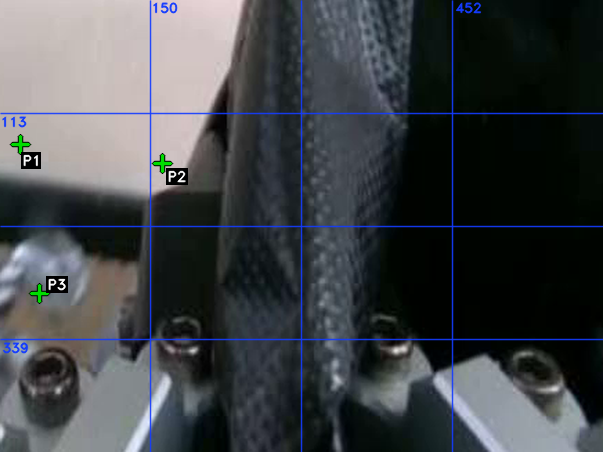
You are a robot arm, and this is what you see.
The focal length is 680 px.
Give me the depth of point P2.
50.4cm.
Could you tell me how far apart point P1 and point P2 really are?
10.6cm.
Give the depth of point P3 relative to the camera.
48.8cm.
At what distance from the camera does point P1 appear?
46.4cm.
